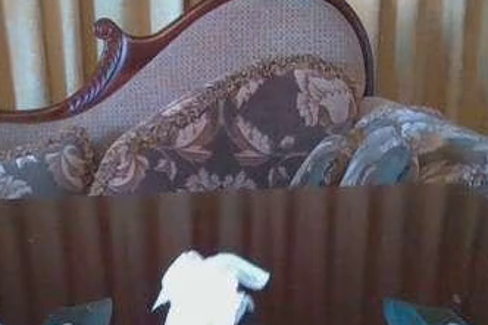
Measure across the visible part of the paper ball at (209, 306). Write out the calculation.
Real size ≈ 5.7 cm
Edge pixels: (162, 280), (239, 323)
Size in the image = √((239 - 162)² + (323 - 280)²) = 88 px
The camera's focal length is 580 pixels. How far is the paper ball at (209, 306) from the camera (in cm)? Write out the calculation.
Depth = focal length · real size / size in the image = 580 · 5.7 / 88 = 37.6 cm
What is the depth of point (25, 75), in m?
2.230
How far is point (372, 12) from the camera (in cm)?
228.5
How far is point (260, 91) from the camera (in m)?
1.508
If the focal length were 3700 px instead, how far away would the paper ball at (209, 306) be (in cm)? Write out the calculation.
Depth = focal length · real size / size in the image = 3700 · 5.7 / 88 = 239.7 cm
